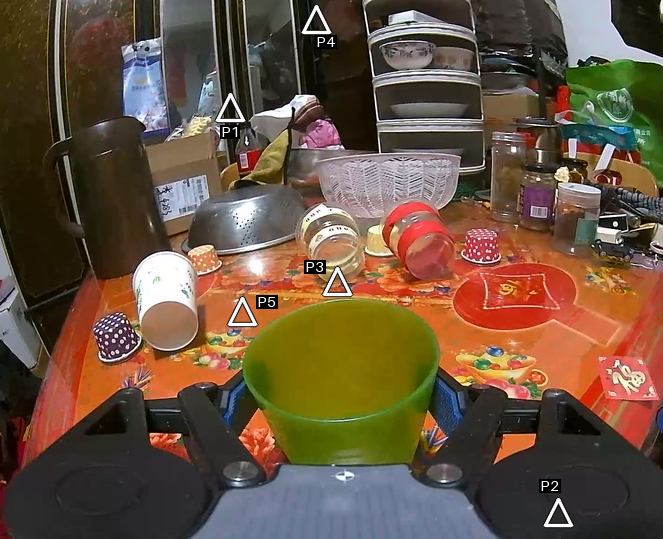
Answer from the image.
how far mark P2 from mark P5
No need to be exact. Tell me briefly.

Roughly 33 cm.

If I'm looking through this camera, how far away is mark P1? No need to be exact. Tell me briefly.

The depth is 113 cm.

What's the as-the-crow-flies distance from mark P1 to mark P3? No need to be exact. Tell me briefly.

Best guess: 105 cm.

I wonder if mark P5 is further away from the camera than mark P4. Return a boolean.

false

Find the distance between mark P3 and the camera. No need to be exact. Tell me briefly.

The depth is 37 cm.

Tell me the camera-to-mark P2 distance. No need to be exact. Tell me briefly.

That's 4 cm.

